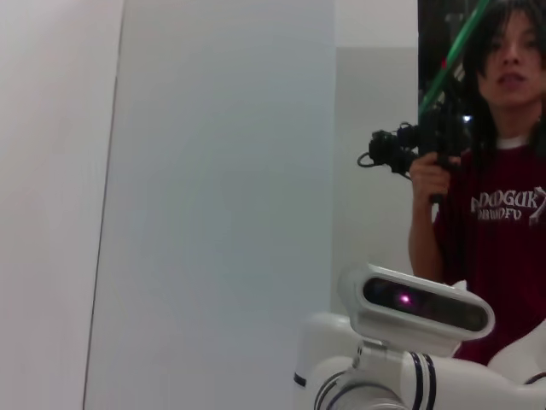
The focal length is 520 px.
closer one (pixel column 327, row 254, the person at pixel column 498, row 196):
Pixel column 327, row 254.
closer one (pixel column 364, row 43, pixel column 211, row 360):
Pixel column 211, row 360.
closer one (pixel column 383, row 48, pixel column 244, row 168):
Pixel column 244, row 168.
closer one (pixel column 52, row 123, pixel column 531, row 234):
Pixel column 52, row 123.
